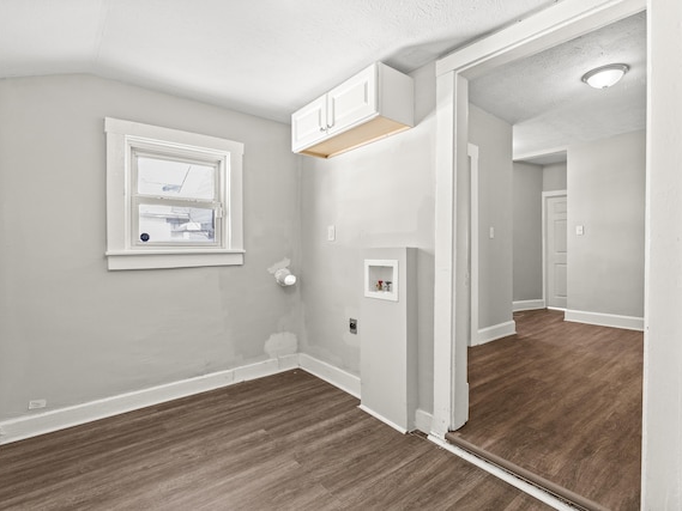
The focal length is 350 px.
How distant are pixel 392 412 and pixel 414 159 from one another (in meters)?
1.64

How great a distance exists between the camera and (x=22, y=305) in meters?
2.11

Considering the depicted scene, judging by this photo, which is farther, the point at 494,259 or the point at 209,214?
the point at 494,259

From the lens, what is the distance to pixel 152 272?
258cm

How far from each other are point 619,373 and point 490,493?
2.23 m

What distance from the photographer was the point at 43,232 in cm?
218

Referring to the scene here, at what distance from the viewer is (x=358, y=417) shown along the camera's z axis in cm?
240

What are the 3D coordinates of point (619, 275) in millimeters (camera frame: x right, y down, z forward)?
(3718, 272, 4850)

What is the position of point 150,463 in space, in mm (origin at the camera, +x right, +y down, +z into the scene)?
(-1024, 1119, 1877)

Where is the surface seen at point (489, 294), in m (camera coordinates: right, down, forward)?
(1.72, 0.46, 4.16)

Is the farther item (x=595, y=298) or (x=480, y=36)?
(x=595, y=298)

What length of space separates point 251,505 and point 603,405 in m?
2.43

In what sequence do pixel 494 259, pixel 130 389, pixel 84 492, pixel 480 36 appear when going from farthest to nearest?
pixel 494 259
pixel 130 389
pixel 480 36
pixel 84 492

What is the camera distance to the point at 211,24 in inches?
72.5

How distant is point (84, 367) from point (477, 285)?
3.66 metres

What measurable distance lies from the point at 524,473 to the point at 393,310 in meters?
1.05

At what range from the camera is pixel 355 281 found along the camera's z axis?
9.32 feet

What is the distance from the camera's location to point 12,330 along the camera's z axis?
82.3 inches

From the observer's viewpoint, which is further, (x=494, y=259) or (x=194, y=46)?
(x=494, y=259)

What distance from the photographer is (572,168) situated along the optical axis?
5.25m

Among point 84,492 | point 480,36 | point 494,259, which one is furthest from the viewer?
point 494,259

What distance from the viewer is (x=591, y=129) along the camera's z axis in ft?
14.8

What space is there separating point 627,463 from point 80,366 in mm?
3233
